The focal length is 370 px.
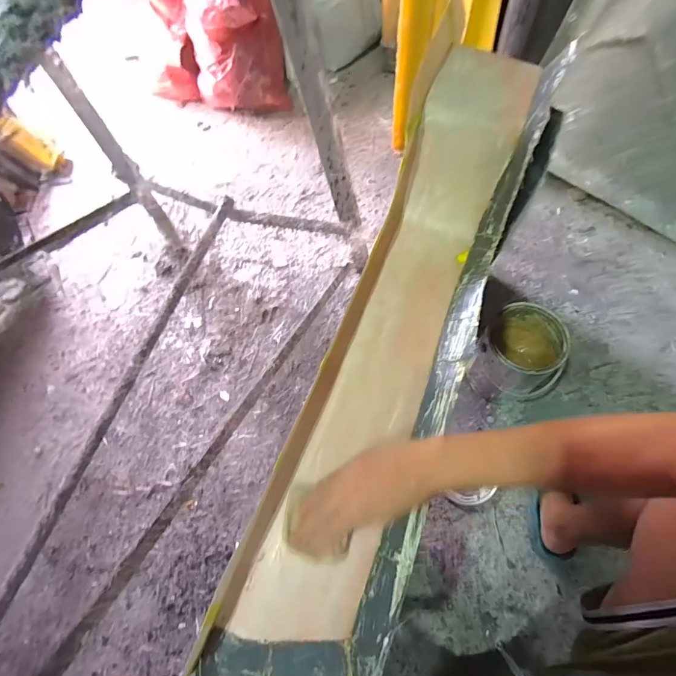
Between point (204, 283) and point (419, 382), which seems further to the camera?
point (204, 283)

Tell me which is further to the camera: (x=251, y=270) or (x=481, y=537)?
(x=251, y=270)

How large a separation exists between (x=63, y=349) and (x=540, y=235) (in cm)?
140.6

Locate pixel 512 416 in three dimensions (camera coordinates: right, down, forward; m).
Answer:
(0.424, 0.194, 0.846)

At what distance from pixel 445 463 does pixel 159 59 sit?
1797mm

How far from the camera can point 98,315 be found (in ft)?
3.672

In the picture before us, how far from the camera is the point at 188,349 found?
103.1 cm

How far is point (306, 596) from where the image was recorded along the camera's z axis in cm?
37.4

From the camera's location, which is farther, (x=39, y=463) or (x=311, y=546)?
(x=39, y=463)

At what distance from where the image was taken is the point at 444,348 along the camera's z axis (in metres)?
0.480

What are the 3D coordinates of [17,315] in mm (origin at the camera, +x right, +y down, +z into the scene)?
(-952, -57, 1167)

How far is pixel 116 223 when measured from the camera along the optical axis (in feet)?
4.016

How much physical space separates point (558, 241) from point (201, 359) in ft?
3.474

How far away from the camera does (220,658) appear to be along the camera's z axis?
1.138 feet

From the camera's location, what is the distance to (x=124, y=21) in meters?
1.463

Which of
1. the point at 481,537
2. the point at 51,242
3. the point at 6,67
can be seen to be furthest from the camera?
the point at 51,242

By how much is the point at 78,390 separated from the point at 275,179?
86.4cm

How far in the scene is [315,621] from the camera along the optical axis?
1.192 ft

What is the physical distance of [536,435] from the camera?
31.4 cm

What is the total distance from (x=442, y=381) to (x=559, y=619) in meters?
0.621

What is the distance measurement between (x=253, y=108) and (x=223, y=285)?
703 mm

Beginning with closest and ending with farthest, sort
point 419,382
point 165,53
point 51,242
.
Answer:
1. point 419,382
2. point 51,242
3. point 165,53

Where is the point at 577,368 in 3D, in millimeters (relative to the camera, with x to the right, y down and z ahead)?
(591, 78, 860)
